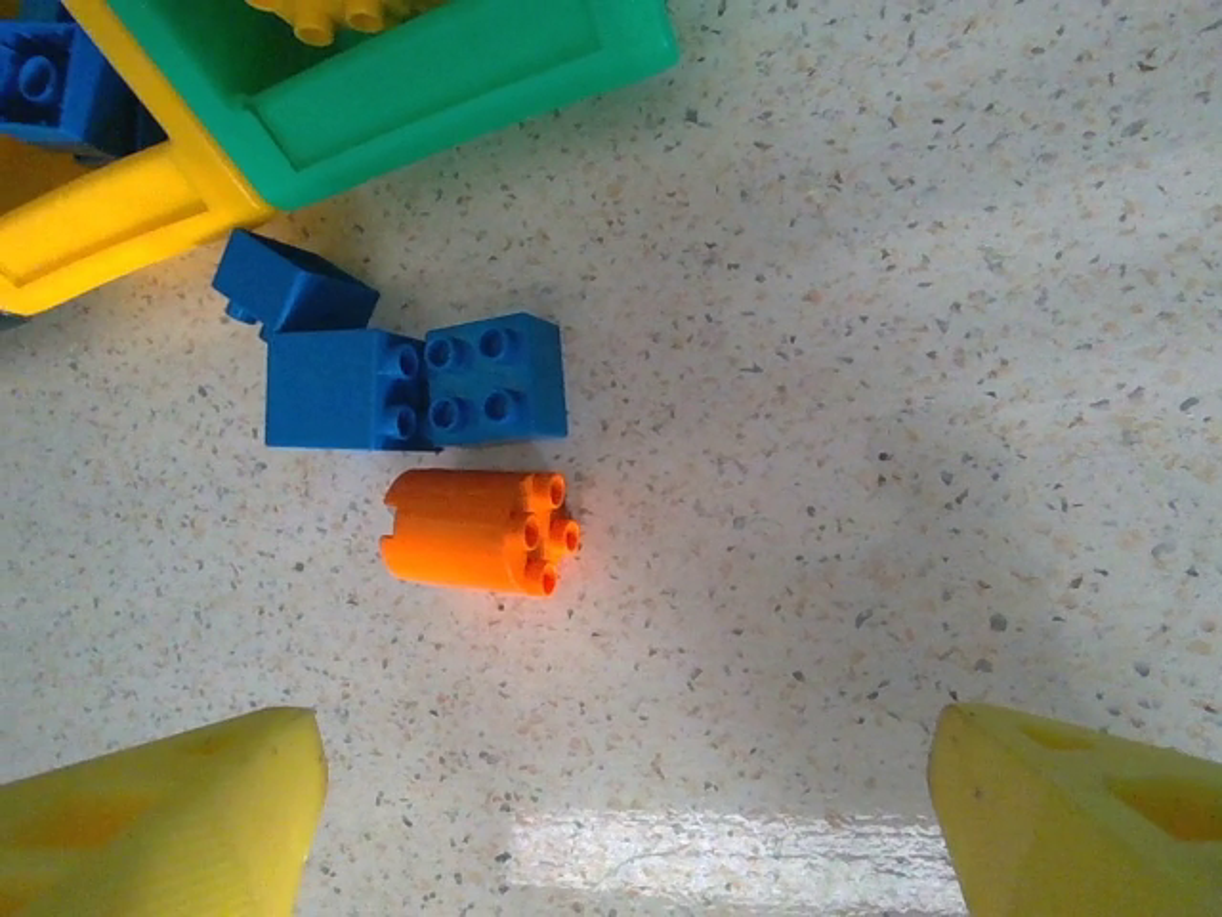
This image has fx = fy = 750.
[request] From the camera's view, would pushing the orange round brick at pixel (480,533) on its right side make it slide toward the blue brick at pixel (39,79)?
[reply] yes
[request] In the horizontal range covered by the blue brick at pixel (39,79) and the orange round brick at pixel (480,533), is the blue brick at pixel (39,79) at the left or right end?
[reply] left
